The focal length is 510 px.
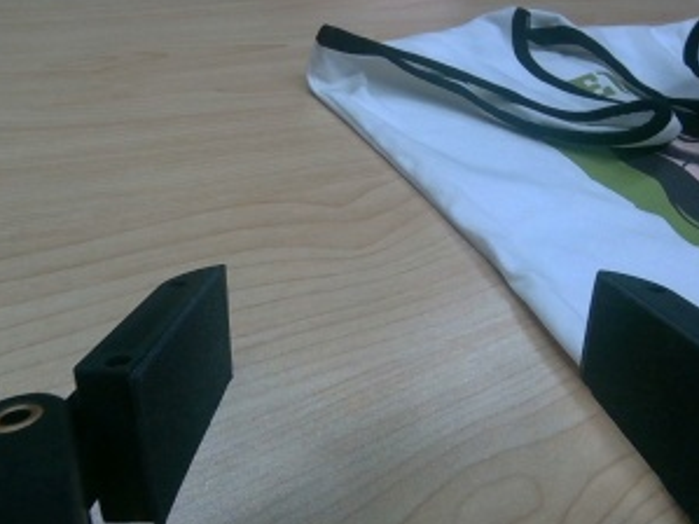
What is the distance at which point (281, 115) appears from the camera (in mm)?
249

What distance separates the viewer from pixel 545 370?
15.1cm

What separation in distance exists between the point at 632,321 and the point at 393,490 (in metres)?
0.069

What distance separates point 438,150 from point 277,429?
0.493 feet

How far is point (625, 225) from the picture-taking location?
0.203 metres

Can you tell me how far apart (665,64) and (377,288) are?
0.306 m

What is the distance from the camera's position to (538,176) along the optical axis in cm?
22.4

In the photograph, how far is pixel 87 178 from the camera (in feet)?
0.649

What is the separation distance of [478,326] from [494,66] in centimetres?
20.2

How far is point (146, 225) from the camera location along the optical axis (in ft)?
0.595

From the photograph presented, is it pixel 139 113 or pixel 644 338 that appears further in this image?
pixel 139 113

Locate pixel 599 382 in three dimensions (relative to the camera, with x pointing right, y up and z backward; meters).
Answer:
(0.048, -0.023, -0.096)

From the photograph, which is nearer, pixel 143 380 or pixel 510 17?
pixel 143 380

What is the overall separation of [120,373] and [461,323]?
11.7 centimetres

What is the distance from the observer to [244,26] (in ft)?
1.088

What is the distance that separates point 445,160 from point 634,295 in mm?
148

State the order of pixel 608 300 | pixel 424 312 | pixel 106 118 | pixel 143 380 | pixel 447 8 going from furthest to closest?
pixel 447 8, pixel 106 118, pixel 424 312, pixel 608 300, pixel 143 380

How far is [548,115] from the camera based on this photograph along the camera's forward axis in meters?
0.256

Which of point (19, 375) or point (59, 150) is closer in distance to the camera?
point (19, 375)

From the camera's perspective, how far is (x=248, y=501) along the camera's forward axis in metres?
0.117

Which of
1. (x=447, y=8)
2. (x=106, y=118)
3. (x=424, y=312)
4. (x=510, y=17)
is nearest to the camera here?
(x=424, y=312)

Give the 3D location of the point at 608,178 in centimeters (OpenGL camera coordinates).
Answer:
(11.9, 3.8, -22.8)

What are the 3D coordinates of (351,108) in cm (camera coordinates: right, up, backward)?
(0.1, 7.6, -25.0)
